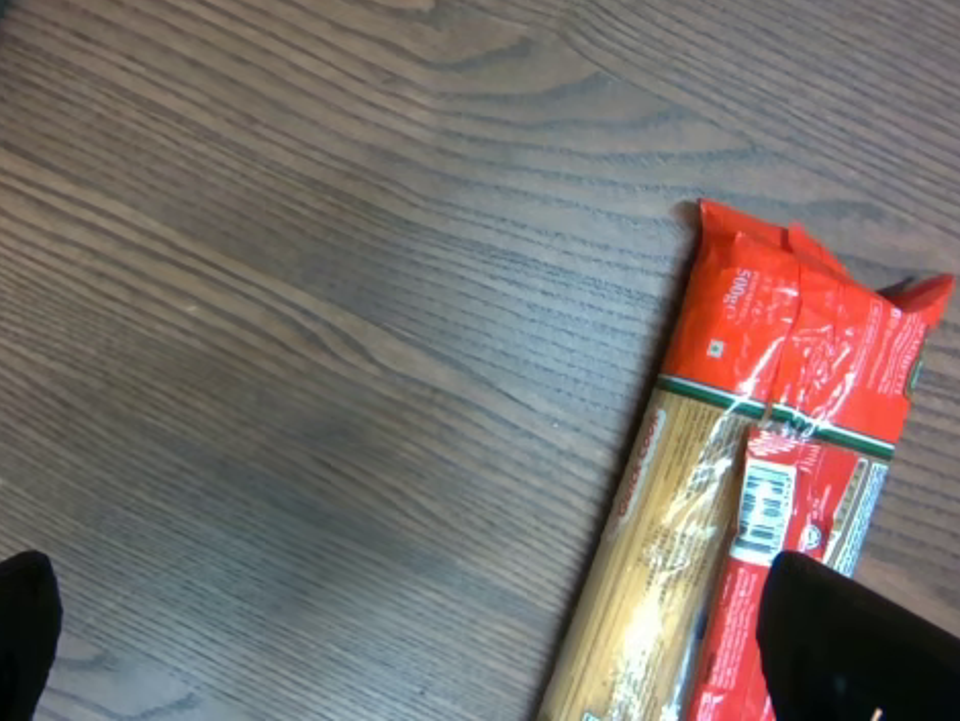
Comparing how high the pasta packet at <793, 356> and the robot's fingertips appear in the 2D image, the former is higher.
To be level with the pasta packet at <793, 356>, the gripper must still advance 123 millimetres.
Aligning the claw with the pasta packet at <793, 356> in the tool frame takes 129 millimetres right and 23 millimetres down.
